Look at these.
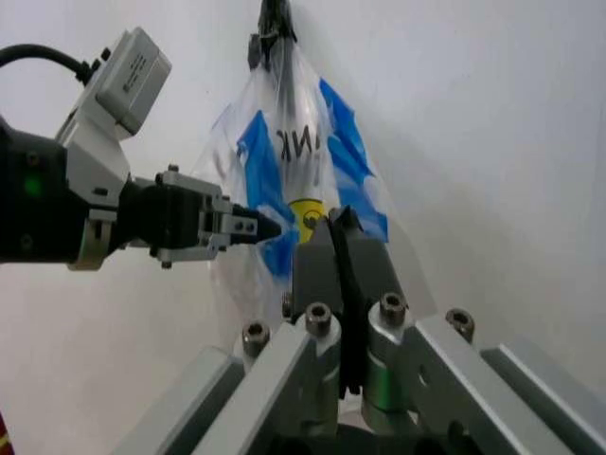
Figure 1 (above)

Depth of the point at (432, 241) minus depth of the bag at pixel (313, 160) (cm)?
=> 8.1
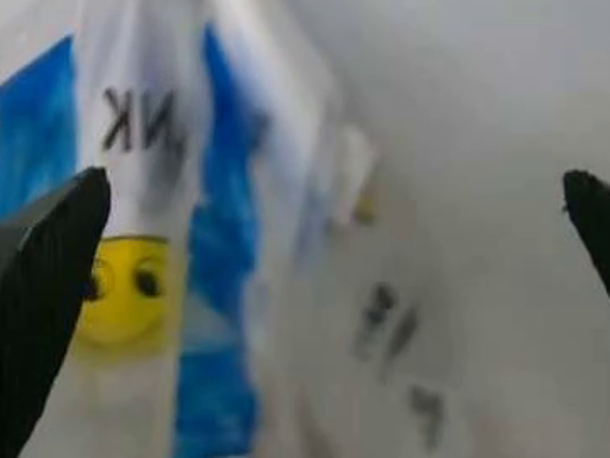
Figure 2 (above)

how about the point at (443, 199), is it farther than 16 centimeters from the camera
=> yes
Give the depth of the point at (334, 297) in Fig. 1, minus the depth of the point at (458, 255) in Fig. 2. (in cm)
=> -30.7
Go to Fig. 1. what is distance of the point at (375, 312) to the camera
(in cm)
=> 9.3
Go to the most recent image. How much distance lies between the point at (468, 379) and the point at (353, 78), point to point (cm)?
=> 19.7
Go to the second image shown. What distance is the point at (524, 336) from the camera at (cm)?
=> 41.6
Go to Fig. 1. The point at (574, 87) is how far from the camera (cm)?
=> 37.8
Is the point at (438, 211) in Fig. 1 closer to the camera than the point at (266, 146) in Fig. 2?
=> no
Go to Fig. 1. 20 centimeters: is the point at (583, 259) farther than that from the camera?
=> yes
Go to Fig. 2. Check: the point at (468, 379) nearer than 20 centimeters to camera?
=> no
